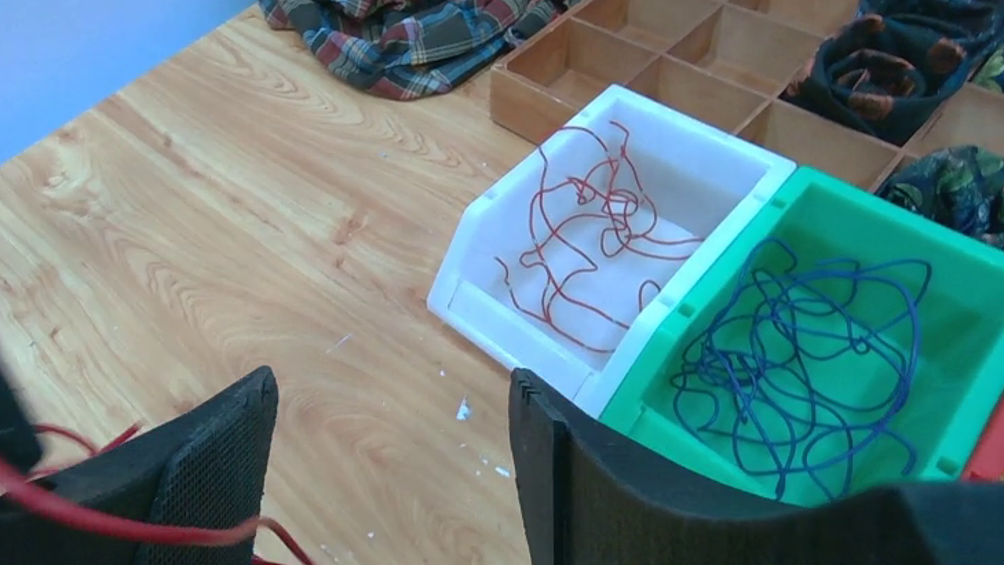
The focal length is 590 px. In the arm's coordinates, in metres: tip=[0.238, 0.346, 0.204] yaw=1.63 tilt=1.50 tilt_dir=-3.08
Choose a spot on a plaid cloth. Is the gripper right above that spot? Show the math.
Plaid cloth: pixel (404, 35)
Spot straight below the gripper: (448, 564)
Gap right in the image ~ -0.023 m
Gap up in the image ~ 0.424 m
Image right, in the arm's axes = (cos(yaw), sin(yaw)) = (cos(1.63), sin(1.63)) = (-0.059, 0.998)
Image up, in the arm's axes = (-sin(yaw), cos(yaw)) = (-0.998, -0.059)
Move = gap right * image right + gap up * image up = -0.023 * (-0.059, 0.998) + 0.424 * (-0.998, -0.059) = (-0.422, -0.048) m
New position = tip + move = (0.238, 0.346) + (-0.422, -0.048) = (-0.184, 0.298) m
Distance to move = sqrt((-0.422)**2 + (-0.048)**2) = 0.425 m
Lined up (within 0.02 m)? 0.425 >= 0.02, so no
